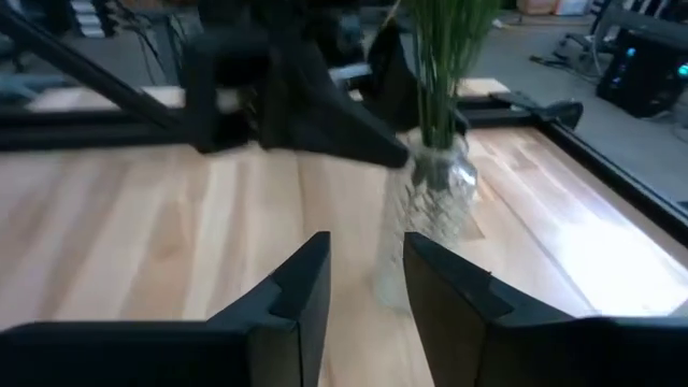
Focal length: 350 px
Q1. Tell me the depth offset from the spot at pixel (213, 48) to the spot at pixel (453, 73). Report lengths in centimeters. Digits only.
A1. 2.2

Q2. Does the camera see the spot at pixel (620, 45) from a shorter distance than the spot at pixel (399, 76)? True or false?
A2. false

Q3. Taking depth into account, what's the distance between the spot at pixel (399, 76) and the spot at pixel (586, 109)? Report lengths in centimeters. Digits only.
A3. 284.9

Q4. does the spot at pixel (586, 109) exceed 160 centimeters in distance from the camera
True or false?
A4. true

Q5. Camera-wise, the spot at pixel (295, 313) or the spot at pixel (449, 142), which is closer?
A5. spot at pixel (295, 313)

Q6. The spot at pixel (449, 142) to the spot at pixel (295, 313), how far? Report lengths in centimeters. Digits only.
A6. 15.6

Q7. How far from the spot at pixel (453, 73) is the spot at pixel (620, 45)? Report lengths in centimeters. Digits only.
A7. 316.9

